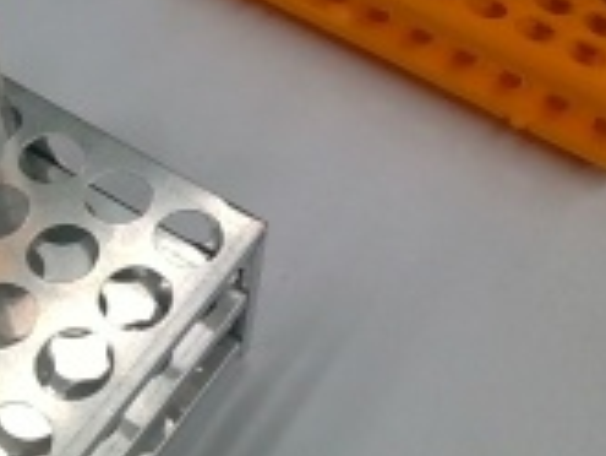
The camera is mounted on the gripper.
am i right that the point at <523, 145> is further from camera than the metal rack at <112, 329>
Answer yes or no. yes
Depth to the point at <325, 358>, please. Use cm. 28.3
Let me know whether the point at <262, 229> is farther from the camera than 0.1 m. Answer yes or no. yes
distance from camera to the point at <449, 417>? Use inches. 10.9
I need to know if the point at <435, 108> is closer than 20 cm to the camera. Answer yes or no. no
